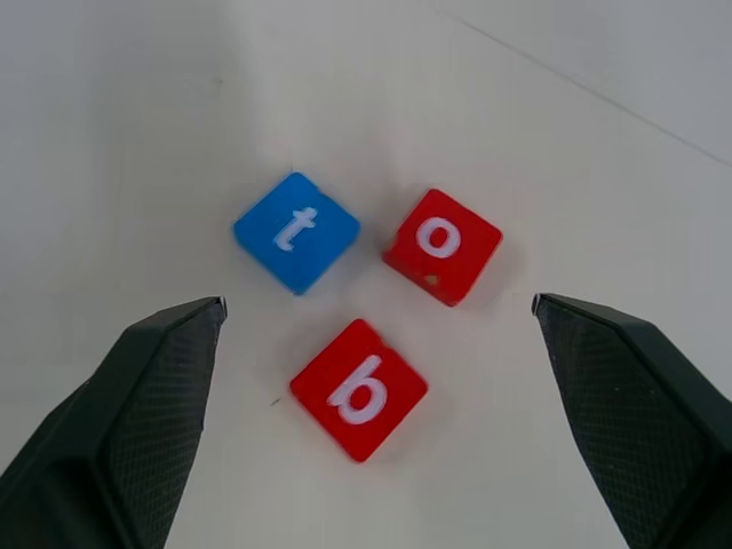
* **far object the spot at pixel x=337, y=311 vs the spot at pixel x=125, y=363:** The spot at pixel x=337, y=311
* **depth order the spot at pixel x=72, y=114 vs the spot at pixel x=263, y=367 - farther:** The spot at pixel x=72, y=114
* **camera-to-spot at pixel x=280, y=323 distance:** 14.6 centimetres
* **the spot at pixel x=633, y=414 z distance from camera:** 6.8 centimetres
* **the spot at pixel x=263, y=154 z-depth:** 16.7 centimetres
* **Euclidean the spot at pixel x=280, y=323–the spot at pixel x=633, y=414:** 10.3 centimetres
